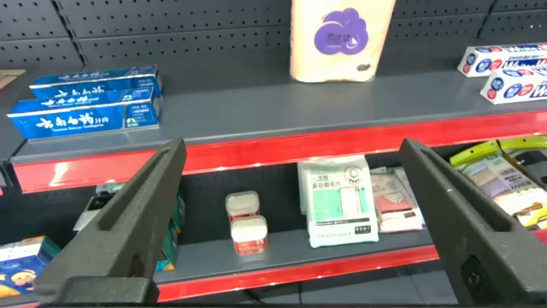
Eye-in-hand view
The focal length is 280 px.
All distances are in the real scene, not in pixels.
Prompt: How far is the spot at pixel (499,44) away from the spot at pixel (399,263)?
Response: 0.58 m

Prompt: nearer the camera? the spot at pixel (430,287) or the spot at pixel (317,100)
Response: the spot at pixel (317,100)

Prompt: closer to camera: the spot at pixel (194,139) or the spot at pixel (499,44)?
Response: the spot at pixel (194,139)

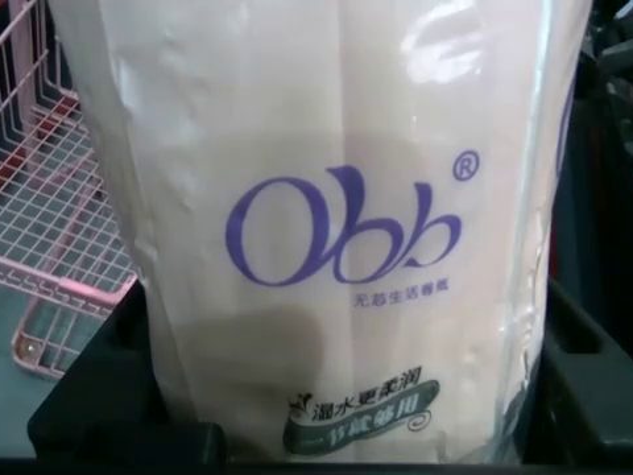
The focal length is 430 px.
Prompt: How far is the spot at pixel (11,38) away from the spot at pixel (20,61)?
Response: 0.04 m

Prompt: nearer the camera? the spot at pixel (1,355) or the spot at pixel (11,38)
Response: the spot at pixel (11,38)

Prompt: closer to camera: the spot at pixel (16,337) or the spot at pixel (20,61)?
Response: the spot at pixel (20,61)

